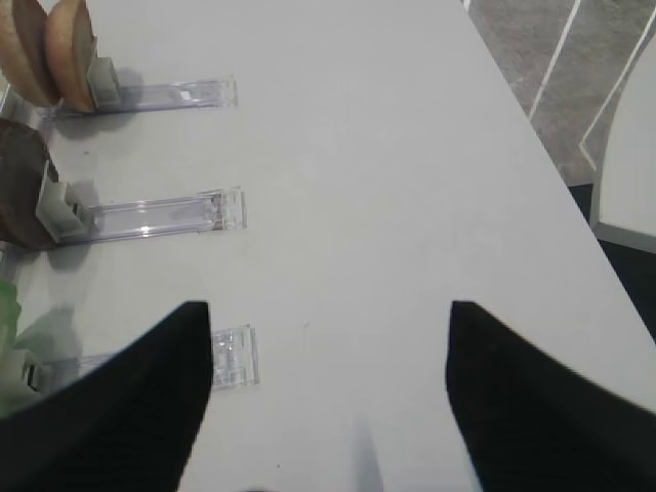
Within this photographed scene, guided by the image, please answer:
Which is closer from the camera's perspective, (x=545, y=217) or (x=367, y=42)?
(x=545, y=217)

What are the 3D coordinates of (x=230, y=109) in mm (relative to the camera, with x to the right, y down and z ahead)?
(-95, -114, 473)

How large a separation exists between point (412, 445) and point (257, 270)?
0.159m

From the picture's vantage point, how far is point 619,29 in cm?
181.4

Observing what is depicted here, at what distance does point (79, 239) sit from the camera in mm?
382

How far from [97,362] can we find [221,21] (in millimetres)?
393

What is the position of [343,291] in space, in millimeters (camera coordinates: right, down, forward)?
(9, 44, 359)

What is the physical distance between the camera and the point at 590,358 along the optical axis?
0.331 m

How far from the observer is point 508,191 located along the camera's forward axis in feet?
1.363

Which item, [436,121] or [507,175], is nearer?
[507,175]

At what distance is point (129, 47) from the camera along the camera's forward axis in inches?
20.74

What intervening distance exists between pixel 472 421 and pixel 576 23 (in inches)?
81.59

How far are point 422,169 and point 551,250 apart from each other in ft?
0.398

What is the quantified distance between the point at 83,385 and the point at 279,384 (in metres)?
0.250

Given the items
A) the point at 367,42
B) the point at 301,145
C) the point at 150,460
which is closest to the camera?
the point at 150,460

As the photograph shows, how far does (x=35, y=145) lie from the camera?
35.1cm

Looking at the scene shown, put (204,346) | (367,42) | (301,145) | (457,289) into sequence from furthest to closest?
(367,42) > (301,145) > (457,289) > (204,346)

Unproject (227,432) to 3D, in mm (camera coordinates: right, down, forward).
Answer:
(-62, 121, 302)

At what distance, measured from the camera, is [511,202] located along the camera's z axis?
1.339 ft

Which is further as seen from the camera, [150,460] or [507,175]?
[507,175]

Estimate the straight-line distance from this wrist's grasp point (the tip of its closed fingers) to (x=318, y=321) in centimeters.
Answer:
22.6

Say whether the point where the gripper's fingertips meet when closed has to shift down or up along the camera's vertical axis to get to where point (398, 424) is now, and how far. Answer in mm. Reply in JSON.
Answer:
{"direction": "down", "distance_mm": 93}

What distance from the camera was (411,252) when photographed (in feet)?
1.243

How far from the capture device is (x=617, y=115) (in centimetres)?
55.0

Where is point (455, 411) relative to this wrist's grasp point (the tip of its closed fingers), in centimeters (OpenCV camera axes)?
(2.9, 1.7, -0.6)

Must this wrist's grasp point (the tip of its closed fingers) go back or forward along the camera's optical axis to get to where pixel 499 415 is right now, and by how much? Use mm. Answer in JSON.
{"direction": "back", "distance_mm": 31}

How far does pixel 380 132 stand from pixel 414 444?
267 mm
